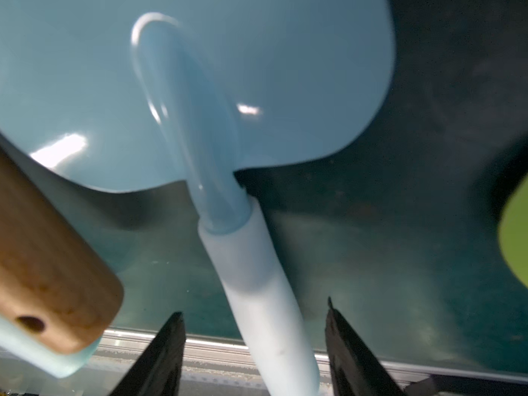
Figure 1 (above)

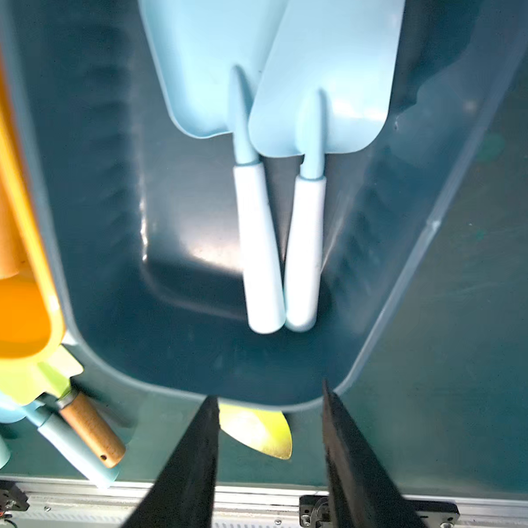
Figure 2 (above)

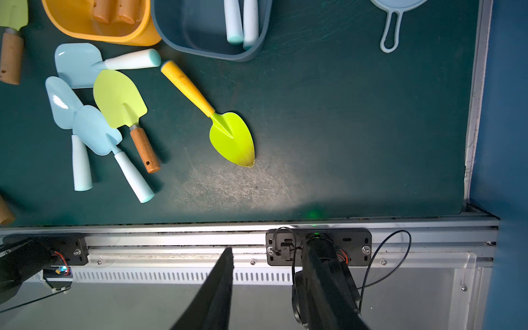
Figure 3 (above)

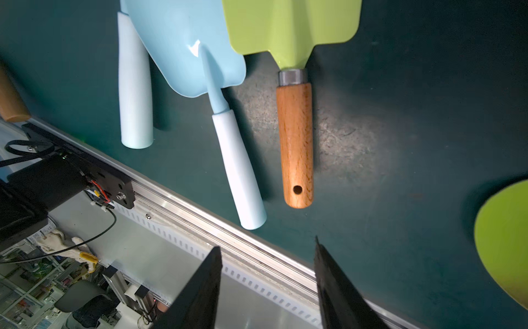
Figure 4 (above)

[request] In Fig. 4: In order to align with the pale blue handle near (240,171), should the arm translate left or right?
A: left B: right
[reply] A: left
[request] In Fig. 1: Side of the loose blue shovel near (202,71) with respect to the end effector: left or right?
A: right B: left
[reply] B: left
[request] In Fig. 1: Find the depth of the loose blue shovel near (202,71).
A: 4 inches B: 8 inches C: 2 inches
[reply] C: 2 inches
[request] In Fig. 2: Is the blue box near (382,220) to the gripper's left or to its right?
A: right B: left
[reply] A: right
